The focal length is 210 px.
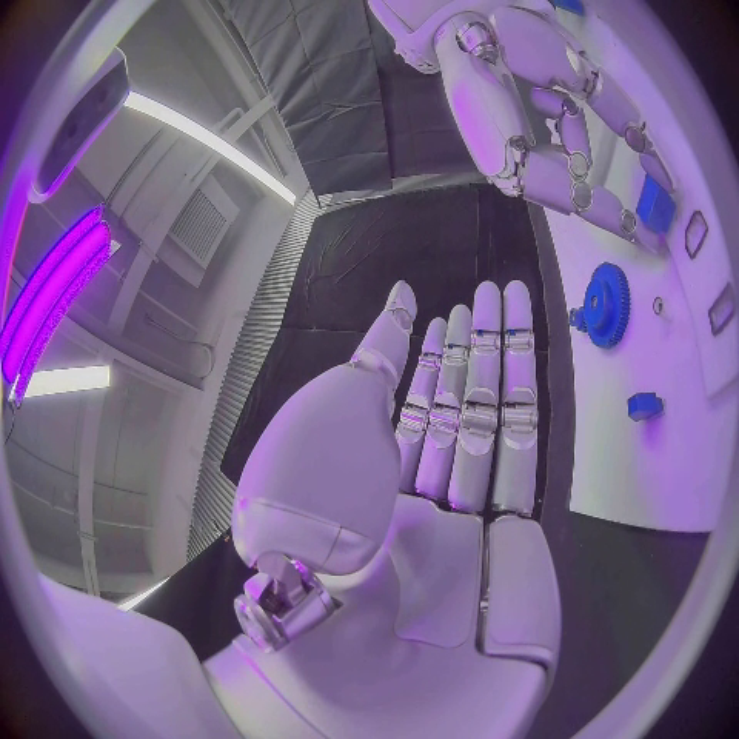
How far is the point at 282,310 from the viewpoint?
120.6 cm

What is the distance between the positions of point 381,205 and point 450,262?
0.546 metres

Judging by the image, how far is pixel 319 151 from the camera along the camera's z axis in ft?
3.131

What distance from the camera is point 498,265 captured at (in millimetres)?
683

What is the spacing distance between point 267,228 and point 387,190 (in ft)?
4.297

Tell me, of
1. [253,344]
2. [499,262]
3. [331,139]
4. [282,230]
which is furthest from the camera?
[282,230]

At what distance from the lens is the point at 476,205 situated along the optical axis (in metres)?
0.799

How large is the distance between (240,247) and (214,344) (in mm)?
824

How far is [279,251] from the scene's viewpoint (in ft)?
4.700

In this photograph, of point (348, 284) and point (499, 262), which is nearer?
point (499, 262)

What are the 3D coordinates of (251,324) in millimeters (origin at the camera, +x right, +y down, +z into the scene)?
(-874, -271, 1328)

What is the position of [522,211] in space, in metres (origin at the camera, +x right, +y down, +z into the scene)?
(0.676, -0.581, 0.699)

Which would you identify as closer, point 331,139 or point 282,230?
point 331,139

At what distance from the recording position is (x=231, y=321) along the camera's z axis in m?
1.500

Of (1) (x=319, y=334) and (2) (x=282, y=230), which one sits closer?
(1) (x=319, y=334)

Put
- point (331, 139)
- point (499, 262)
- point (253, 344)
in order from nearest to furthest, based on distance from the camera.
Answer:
point (499, 262), point (331, 139), point (253, 344)

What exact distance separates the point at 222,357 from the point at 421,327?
155.3cm

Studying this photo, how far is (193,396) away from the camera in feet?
4.654

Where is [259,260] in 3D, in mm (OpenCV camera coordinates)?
(-995, -769, 1558)

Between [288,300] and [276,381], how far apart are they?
0.397m

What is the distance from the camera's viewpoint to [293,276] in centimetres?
125.2

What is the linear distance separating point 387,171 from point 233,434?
58.50 inches

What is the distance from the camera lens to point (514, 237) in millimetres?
680
